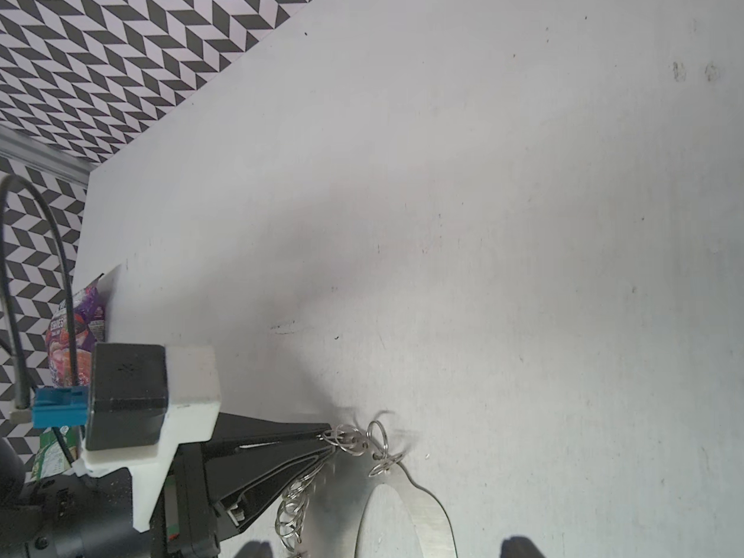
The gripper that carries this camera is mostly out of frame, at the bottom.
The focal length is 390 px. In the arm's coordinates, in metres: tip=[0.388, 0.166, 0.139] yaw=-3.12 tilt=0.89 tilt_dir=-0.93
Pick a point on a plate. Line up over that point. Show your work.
Plate: pixel (442, 548)
Spot straight below the gripper: (516, 489)
Gap right in the picture ≈ -0.042 m
Gap up in the picture ≈ -0.031 m
Picture right, in the arm's axes = (cos(yaw), sin(yaw)) = (cos(-3.12), sin(-3.12)) = (-1.000, -0.022)
Picture up, in the arm's axes = (-sin(yaw), cos(yaw)) = (0.022, -1.000)
Move = gap right · picture right + gap up · picture up = -0.042 · (-1.000, -0.022) + (-0.031) · (0.022, -1.000) = (0.041, 0.032) m
Goal = tip + move = (0.388, 0.166) + (0.041, 0.032) = (0.429, 0.198) m
Length of the move = √(0.041² + 0.032²) = 0.052 m
Lined up to begin with (within 0.02 m)? 0.052 ≥ 0.02, so no
